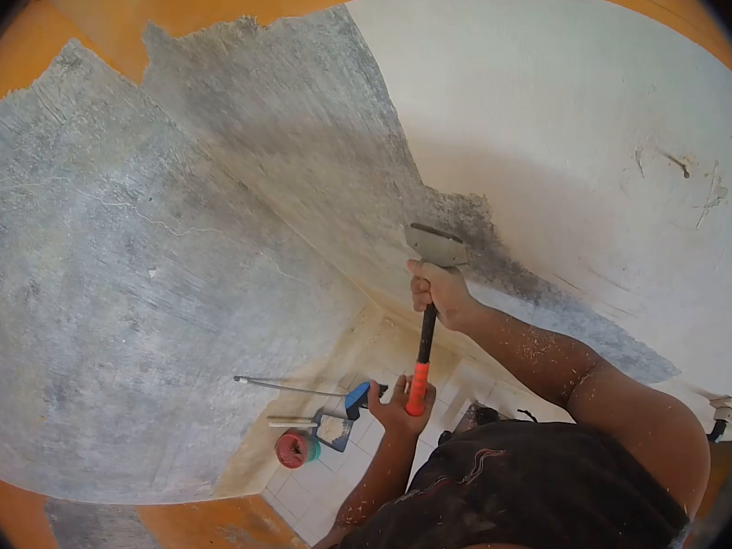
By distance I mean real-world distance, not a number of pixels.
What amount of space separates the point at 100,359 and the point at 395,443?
3.356ft

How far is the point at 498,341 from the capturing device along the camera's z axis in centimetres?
34.1

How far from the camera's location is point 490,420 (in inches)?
43.73

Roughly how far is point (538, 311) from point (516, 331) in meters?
0.182

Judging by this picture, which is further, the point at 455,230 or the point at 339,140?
the point at 455,230

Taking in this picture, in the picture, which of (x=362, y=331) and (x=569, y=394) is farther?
(x=362, y=331)

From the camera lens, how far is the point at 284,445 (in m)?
1.745

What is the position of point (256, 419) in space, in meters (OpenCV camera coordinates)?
(-0.657, 0.872, 1.471)

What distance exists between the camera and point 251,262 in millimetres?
1065

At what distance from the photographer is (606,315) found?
0.307 metres

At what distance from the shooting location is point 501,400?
1.577m

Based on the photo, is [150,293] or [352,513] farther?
[150,293]

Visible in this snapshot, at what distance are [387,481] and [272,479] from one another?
210.5 centimetres

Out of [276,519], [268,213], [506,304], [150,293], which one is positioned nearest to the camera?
[506,304]

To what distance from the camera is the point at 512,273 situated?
0.408 m

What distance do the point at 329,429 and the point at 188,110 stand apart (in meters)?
2.087

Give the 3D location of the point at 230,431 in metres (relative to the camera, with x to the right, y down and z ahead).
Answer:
(-0.775, 0.901, 1.324)

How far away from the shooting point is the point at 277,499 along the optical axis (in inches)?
67.97

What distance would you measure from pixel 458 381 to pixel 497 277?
1.505 meters

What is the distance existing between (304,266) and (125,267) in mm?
795

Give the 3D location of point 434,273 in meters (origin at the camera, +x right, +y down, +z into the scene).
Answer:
(0.091, -0.002, 0.370)

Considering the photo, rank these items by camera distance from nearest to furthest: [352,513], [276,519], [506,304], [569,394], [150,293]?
1. [569,394]
2. [352,513]
3. [506,304]
4. [150,293]
5. [276,519]

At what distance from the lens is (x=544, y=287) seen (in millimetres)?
373
